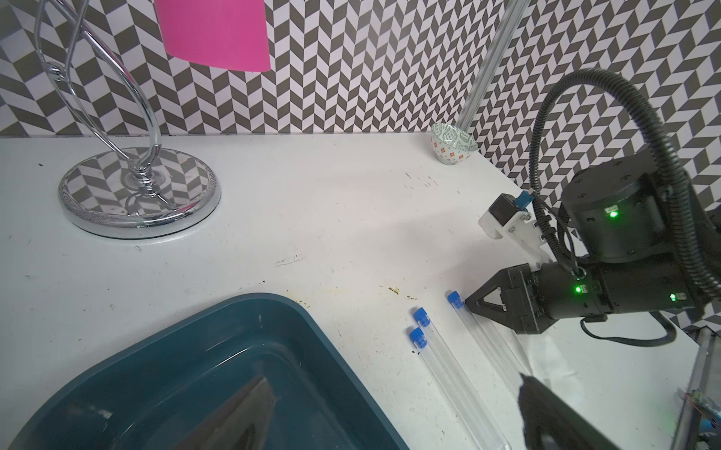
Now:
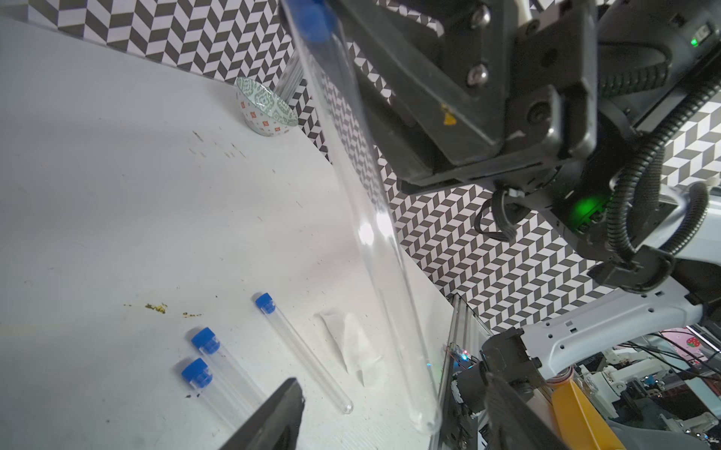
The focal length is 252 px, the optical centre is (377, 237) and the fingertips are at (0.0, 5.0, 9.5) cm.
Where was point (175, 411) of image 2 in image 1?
[406, 358]
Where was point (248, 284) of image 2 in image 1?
[444, 281]
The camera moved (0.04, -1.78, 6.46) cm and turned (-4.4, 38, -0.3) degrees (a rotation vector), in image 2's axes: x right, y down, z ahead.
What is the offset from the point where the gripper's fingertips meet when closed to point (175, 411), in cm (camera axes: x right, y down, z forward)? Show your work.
Match in image 1: (406, 358)
Lens distortion: small
With the camera's turn undone = (406, 358) rotated by (4.4, -38, 0.3) degrees = (225, 351)
Shift in y = 351 - 411 = -60 px
Pixels from centre = 351 - 237 = 114 px
Depth = (focal length · move down - pixels from centre · move ahead) / shift = (252 · (-1.78) - 114 · 6.46) / (-60) = (-448.56 - 736.44) / (-60) = -1185 / (-60) = 19.8 cm
Right of the camera ≈ -16.1 cm
Down from the camera ≈ 12.8 cm
From the fingertips = (right, down, depth) - fingertips = (-16.1, 12.8, 19.8) - (0.0, 5.0, 9.5) = (-16.1, 7.8, 10.3) cm
Would the fingertips close on that exact spot? no
